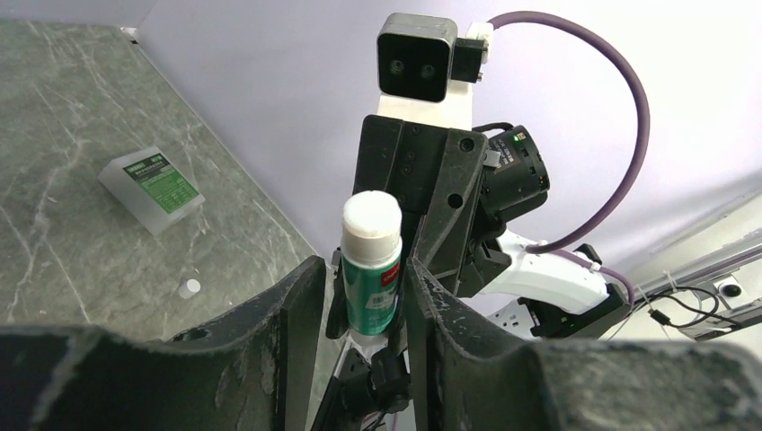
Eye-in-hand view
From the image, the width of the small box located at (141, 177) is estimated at 10.6 centimetres.
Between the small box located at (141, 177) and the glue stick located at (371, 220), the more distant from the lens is the small box.
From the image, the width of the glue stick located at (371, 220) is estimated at 1.8 centimetres.
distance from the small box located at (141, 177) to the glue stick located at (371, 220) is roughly 51.1 centimetres
